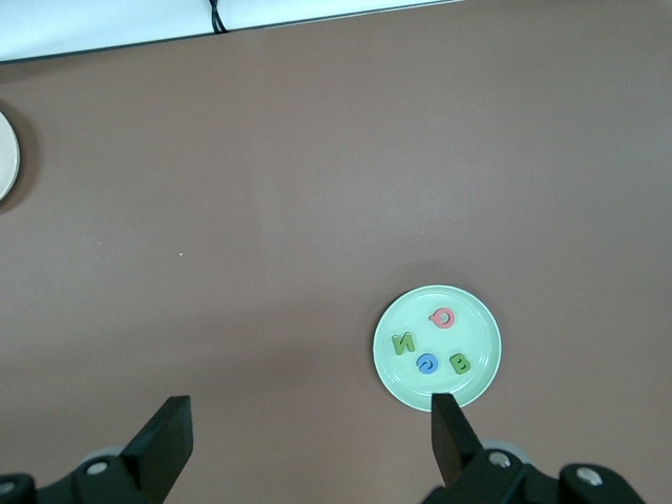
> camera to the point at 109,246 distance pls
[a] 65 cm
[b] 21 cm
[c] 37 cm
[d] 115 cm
a
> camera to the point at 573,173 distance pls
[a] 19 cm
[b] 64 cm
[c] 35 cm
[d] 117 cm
b
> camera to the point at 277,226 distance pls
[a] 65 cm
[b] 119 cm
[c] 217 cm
a
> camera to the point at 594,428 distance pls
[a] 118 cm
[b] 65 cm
b
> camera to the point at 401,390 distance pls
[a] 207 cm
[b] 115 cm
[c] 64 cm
c
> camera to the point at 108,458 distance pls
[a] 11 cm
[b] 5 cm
a
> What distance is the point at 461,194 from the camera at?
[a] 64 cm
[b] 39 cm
a
